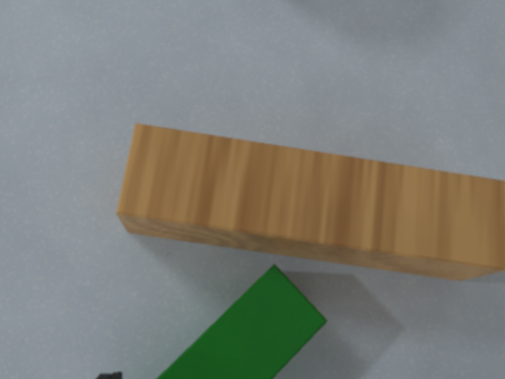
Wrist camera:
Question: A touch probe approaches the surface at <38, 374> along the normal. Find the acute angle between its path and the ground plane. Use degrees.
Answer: about 90 degrees

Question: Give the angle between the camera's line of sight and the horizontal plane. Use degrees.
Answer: about 76 degrees

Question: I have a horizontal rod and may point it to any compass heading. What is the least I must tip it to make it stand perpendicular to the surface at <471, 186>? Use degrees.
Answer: about 90 degrees

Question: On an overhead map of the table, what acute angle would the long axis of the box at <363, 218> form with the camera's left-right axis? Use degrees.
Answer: about 8 degrees

